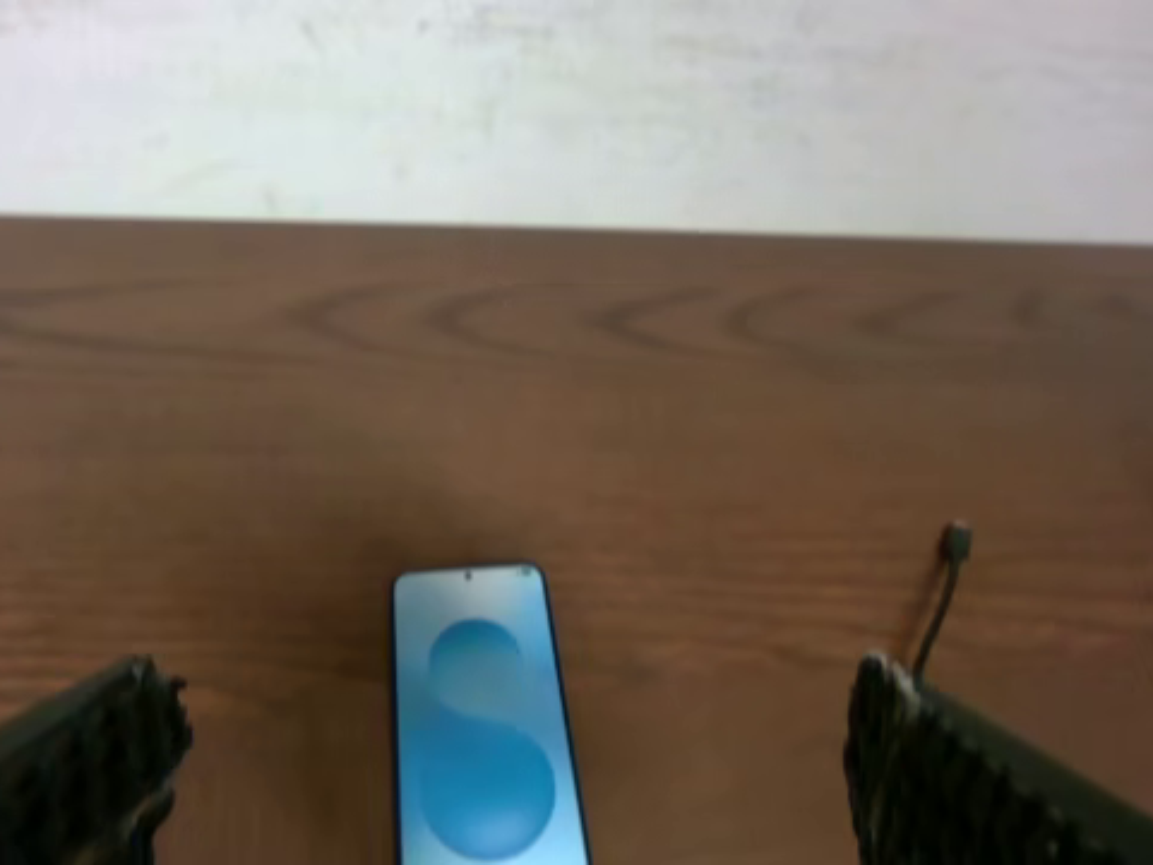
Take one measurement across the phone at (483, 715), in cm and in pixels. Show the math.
Real size ≈ 7.4 cm
Edges: (394, 718), (565, 714)
Size in the image = √((565 − 394)² + (718 − 714)²) = 171 px
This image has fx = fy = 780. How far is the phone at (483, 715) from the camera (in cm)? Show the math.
Depth = focal length × real size ÷ size in the image = 780 × 7.4 ÷ 171 = 33.8 cm
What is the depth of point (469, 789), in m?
0.318
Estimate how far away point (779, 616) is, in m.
0.397
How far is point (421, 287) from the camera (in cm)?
52.5
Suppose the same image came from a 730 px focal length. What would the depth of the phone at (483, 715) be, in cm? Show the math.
Depth = focal length × real size ÷ size in the image = 730 × 7.4 ÷ 171 = 31.6 cm
